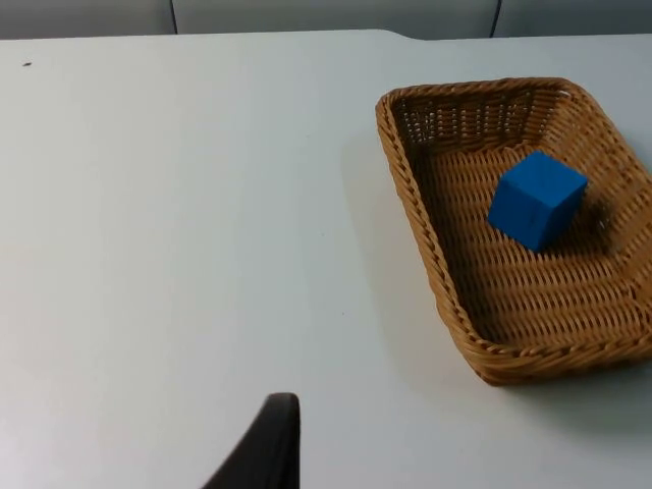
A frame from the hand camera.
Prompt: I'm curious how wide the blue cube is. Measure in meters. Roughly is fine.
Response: 0.07 m.

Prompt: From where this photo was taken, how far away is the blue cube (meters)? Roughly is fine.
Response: 0.48 m.

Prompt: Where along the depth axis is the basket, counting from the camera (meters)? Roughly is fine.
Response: 0.48 m.

